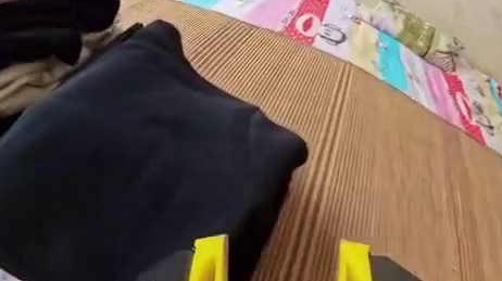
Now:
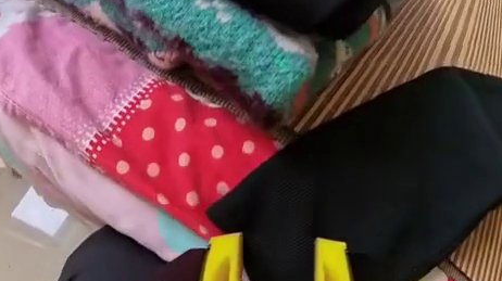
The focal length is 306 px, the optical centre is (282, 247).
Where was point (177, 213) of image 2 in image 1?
out of view
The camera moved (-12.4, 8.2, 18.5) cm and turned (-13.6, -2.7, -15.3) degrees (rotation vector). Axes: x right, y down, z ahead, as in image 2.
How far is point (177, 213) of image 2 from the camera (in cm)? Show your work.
Same point in image 1: out of view, so can't triangulate
Estimated depth: about 16.6 cm
